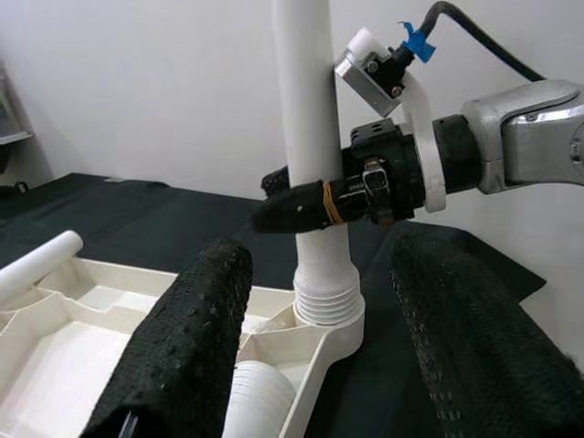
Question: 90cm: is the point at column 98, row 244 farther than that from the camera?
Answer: no

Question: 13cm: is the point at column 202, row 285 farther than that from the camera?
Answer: no

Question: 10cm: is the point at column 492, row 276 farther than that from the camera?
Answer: no

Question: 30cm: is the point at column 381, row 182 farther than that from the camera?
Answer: no

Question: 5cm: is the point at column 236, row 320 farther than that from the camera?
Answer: yes

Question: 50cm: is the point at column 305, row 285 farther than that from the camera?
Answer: no

